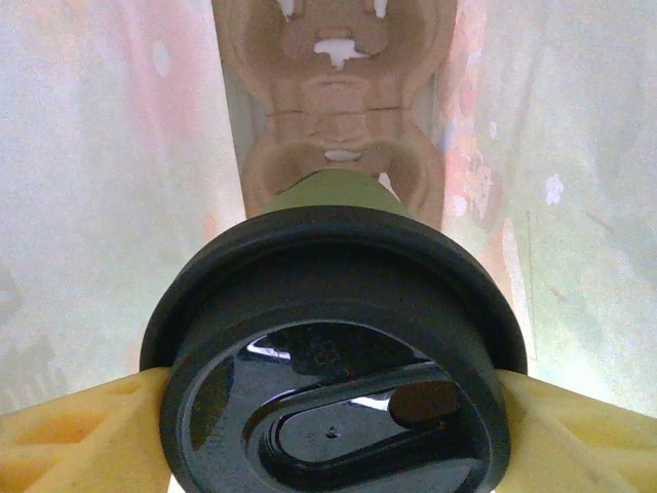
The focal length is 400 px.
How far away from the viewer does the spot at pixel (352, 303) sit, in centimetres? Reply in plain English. Looking through the camera, the spot at pixel (352, 303) is about 7 centimetres away.
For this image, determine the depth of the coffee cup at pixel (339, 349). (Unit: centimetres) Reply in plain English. The estimated depth of the coffee cup at pixel (339, 349) from the camera is 7 centimetres.
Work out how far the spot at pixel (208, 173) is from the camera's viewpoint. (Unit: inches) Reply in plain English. From the viewpoint of this photo, the spot at pixel (208, 173) is 7 inches away.
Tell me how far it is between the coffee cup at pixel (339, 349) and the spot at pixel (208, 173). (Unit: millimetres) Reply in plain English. distance from the coffee cup at pixel (339, 349) to the spot at pixel (208, 173) is roughly 126 millimetres
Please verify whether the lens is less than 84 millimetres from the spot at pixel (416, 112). no
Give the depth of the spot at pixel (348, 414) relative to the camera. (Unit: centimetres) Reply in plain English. The spot at pixel (348, 414) sits 8 centimetres from the camera.
